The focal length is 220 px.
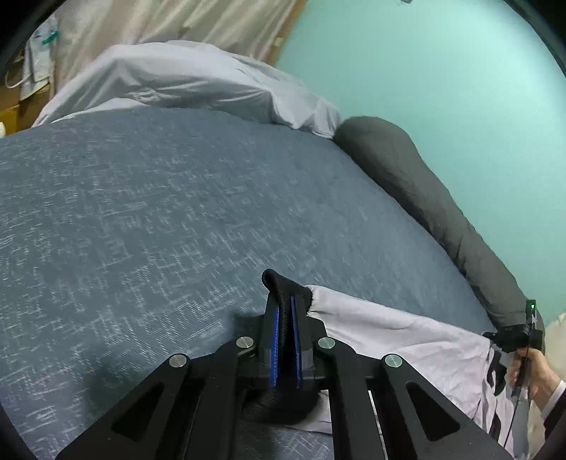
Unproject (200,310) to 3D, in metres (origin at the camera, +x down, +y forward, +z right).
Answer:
(0.056, 0.162, -0.067)

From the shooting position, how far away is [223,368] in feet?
0.205

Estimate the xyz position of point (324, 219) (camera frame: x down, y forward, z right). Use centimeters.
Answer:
(-3.5, 36.2, 7.2)

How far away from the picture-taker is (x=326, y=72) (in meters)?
0.804

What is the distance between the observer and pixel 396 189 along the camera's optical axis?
2.219 ft

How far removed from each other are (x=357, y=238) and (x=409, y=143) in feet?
2.197

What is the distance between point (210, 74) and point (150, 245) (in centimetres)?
43.0

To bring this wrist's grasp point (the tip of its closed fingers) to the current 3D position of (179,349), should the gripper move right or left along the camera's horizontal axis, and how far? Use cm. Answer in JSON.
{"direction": "left", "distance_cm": 7.4}

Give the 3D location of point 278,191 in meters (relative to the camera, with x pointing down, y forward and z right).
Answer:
(-0.080, 0.352, -0.005)

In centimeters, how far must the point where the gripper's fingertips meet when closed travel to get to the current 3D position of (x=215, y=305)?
7.3

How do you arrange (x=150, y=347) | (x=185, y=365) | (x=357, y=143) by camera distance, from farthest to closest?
(x=357, y=143)
(x=150, y=347)
(x=185, y=365)

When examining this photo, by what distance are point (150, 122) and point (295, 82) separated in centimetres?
87.4

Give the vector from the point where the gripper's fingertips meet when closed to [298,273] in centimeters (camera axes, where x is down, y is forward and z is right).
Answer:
(0.4, 11.9, 1.9)

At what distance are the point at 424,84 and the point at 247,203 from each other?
40.74 inches

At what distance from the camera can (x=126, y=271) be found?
0.142 metres

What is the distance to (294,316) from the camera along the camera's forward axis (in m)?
0.098

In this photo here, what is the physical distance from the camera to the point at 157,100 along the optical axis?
314mm

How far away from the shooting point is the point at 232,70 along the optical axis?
1.362ft

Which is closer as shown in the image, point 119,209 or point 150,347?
point 150,347

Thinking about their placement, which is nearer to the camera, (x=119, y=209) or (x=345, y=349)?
(x=345, y=349)

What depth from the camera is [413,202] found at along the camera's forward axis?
658 millimetres

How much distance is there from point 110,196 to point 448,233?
0.931 meters

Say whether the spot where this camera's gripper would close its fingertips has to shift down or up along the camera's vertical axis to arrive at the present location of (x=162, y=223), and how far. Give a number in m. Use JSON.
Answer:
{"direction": "up", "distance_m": 0.051}

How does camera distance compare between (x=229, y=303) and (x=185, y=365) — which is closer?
(x=185, y=365)

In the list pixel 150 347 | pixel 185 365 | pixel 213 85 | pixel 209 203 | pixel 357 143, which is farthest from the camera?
pixel 357 143

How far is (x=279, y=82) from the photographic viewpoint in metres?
0.676

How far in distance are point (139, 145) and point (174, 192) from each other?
110mm
